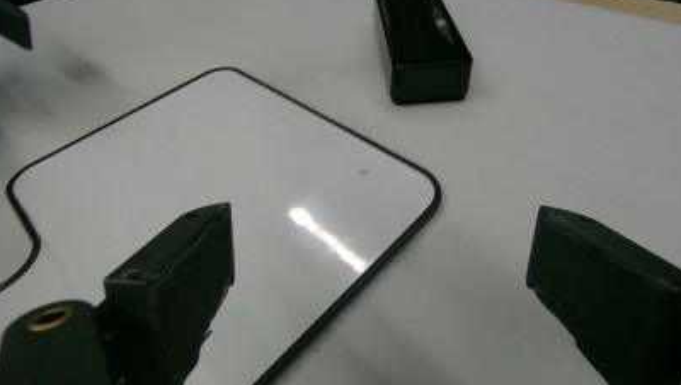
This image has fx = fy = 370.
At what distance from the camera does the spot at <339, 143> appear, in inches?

8.4

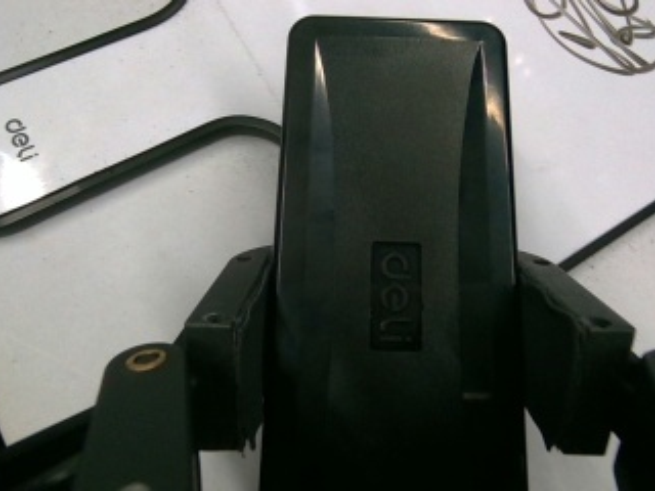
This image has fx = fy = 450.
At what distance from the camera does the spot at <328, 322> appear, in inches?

2.9

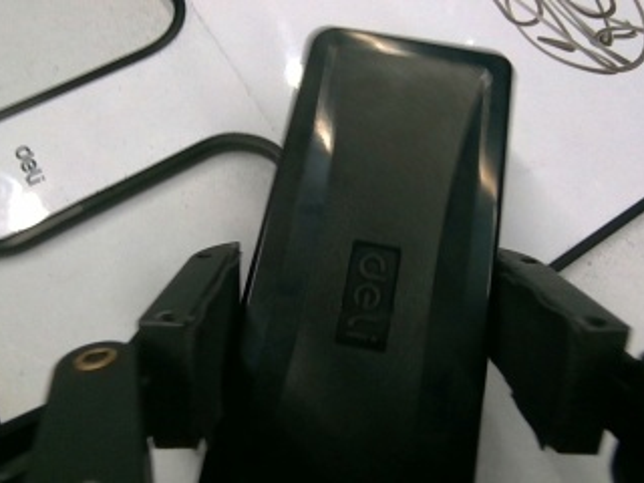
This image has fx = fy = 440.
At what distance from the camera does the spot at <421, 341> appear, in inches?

2.9

